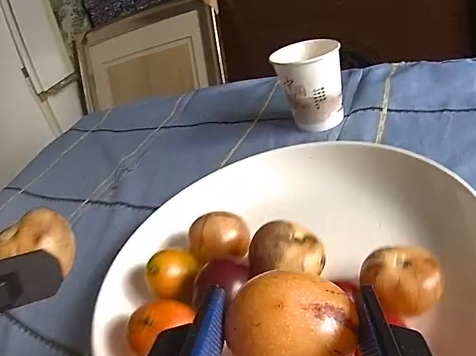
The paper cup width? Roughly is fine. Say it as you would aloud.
six centimetres
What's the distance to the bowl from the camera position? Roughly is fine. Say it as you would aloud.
thirty centimetres
